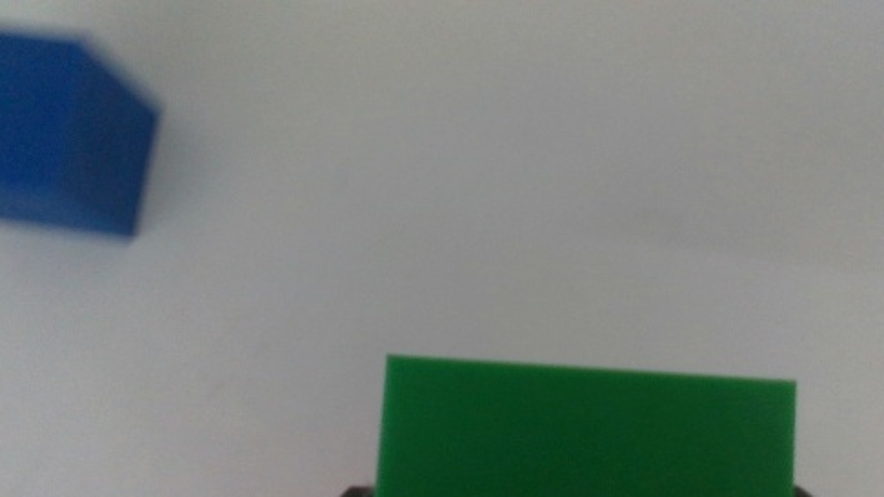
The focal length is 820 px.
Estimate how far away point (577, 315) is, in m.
0.276
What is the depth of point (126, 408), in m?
0.268
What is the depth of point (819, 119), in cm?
29.1
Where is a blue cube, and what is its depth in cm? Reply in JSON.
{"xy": [44, 121], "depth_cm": 23.6}
